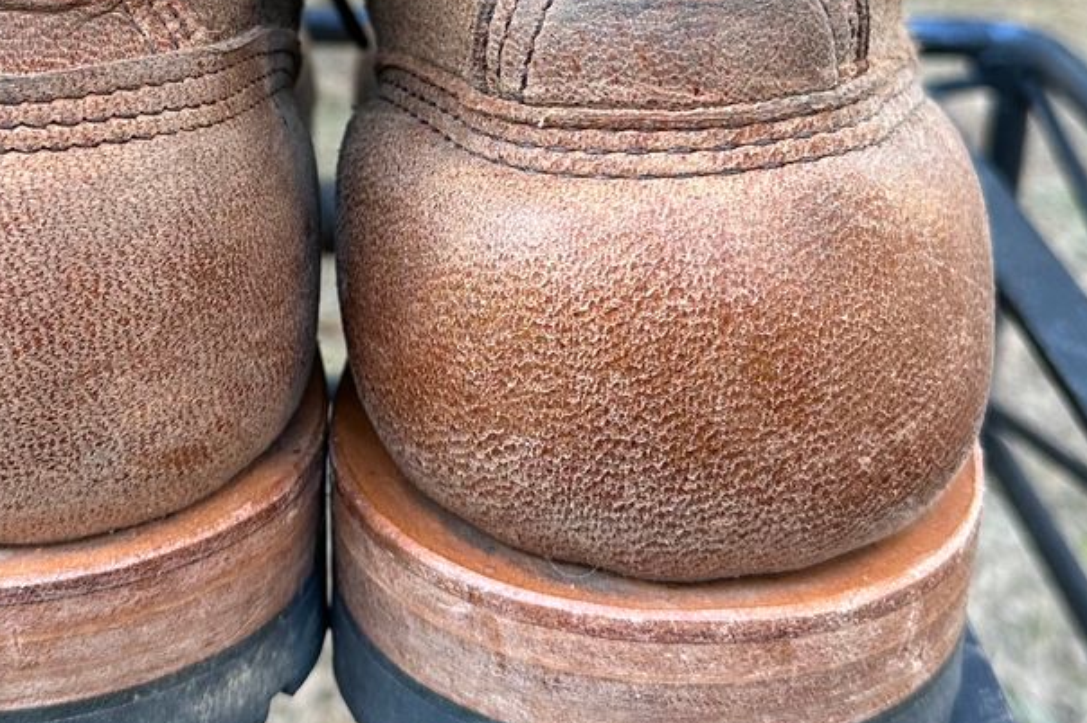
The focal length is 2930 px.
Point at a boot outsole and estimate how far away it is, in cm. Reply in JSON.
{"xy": [643, 664], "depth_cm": 35.1}
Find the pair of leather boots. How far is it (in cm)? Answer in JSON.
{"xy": [531, 67], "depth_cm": 35.5}
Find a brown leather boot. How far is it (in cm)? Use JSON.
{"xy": [657, 54], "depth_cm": 34.8}
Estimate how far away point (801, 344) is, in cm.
34.5
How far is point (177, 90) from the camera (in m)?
0.361
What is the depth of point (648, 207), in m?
0.346
